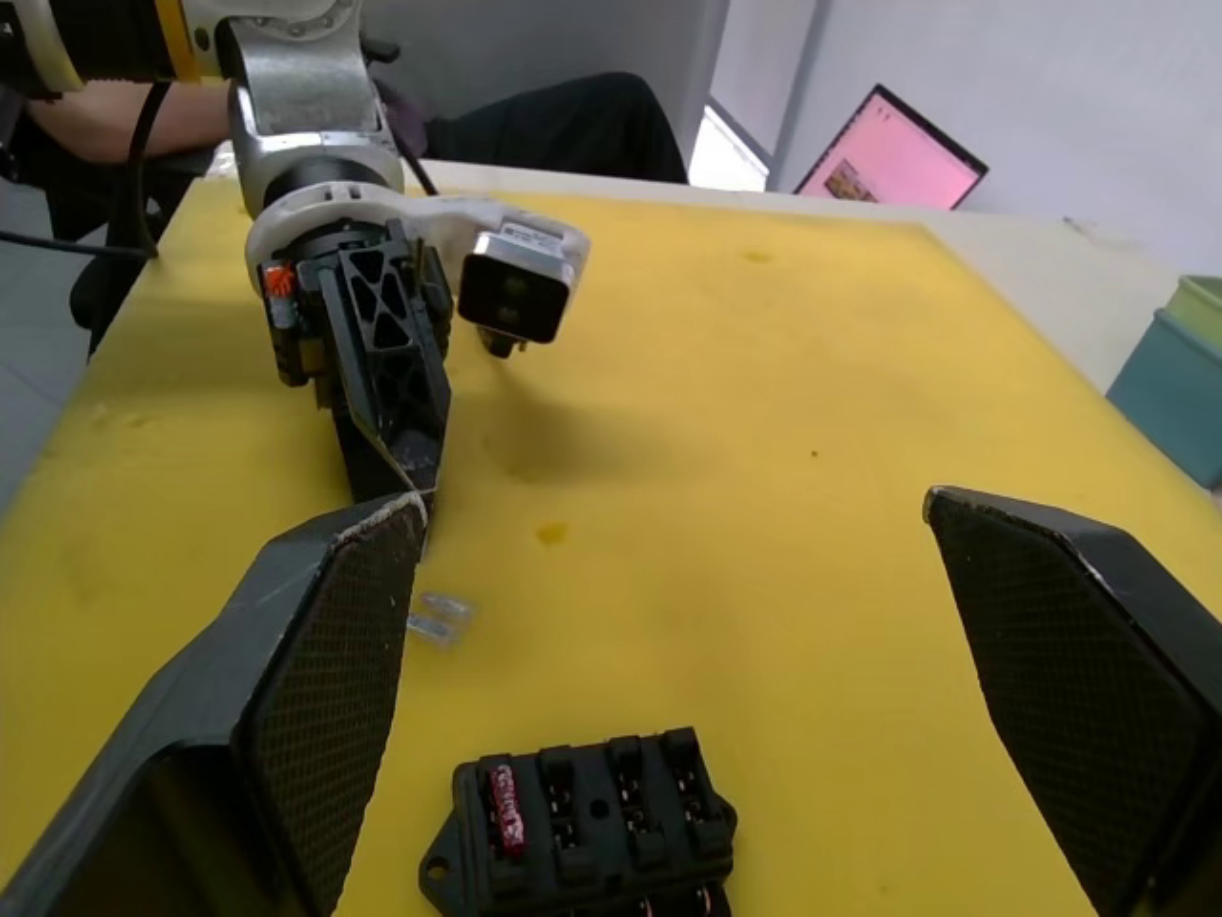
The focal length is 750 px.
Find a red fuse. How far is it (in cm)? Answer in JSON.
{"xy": [510, 822], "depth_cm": 16.5}
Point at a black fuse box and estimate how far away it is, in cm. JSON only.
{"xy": [613, 830], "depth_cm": 17.3}
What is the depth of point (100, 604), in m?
0.22
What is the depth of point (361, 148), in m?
0.27
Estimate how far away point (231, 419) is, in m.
0.29
